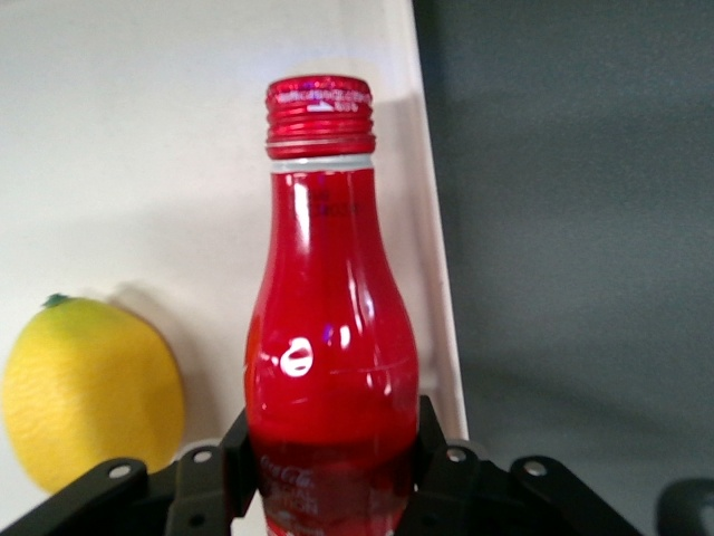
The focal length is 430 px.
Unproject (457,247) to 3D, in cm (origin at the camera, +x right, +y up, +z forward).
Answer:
(3.5, 0.8, 15.5)

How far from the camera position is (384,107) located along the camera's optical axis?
0.15 m

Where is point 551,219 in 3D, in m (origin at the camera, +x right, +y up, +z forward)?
(0.065, 0.017, 0.146)

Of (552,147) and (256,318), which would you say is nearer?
(256,318)

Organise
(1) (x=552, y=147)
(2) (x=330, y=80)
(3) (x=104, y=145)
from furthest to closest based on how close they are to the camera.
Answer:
(3) (x=104, y=145) → (1) (x=552, y=147) → (2) (x=330, y=80)

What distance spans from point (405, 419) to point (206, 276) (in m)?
0.10

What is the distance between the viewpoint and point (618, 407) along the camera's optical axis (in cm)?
15.7

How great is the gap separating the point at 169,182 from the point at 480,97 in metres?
0.12

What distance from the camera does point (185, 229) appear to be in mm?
168

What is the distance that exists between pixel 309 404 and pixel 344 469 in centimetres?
1.9

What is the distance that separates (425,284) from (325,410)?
2.86 inches

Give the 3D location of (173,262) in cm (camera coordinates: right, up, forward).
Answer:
(-7.6, 0.2, 17.2)

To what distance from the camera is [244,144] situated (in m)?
0.16

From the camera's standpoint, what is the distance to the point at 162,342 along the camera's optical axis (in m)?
0.17

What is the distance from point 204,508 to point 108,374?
8.4 cm

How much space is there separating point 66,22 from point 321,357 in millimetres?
157

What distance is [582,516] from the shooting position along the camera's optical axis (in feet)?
0.27

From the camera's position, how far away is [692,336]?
0.479 feet

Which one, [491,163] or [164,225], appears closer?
[491,163]

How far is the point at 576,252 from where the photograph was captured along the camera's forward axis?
147 millimetres

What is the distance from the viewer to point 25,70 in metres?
0.16

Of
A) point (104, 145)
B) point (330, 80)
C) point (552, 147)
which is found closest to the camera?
point (330, 80)
